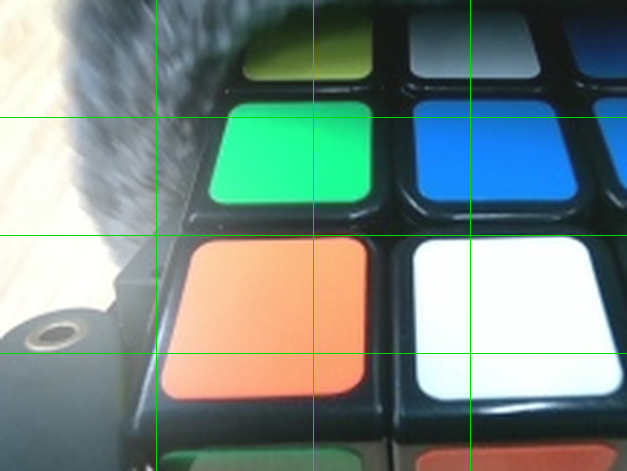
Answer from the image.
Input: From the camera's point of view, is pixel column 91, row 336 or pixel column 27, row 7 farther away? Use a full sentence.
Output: Of pixel column 27, row 7 and pixel column 91, row 336, the more distant from the viewpoint is pixel column 27, row 7.
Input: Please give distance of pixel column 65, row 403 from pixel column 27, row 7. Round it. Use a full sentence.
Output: The actual distance between pixel column 65, row 403 and pixel column 27, row 7 is close to 14 inches.
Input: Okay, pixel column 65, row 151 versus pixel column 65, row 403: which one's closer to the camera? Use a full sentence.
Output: Between pixel column 65, row 151 and pixel column 65, row 403, the one closer to the camera is pixel column 65, row 403.
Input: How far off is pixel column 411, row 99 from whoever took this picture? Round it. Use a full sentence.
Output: Along the camera's viewing axis, pixel column 411, row 99 is 3 inches out.
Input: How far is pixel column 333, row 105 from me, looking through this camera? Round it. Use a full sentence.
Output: The range from the camera to pixel column 333, row 105 is 3 inches.
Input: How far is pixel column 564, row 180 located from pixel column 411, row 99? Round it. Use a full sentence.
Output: In the real scene, pixel column 564, row 180 and pixel column 411, row 99 are separated by 1 inch, point to point.
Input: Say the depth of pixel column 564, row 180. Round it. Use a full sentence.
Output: The scene depth at pixel column 564, row 180 is 3 inches.
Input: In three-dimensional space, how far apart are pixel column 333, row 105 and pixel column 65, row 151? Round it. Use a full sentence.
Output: The 3D distance between pixel column 333, row 105 and pixel column 65, row 151 comes to 9 inches.
